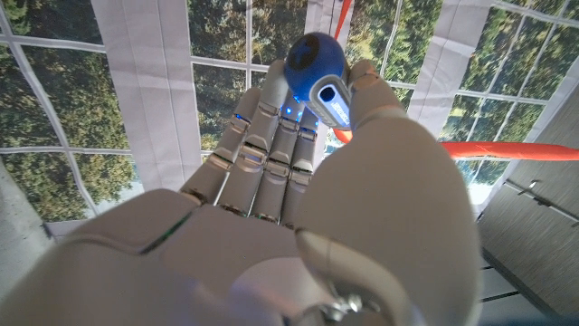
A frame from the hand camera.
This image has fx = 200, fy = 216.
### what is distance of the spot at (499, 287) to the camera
It's 1603 millimetres away.

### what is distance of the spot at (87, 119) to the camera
It's 432 millimetres away.

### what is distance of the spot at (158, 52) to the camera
It's 402 millimetres away.

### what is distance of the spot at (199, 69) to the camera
It's 428 millimetres away.

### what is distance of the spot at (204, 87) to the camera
It's 445 millimetres away.

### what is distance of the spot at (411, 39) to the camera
It's 497 millimetres away.

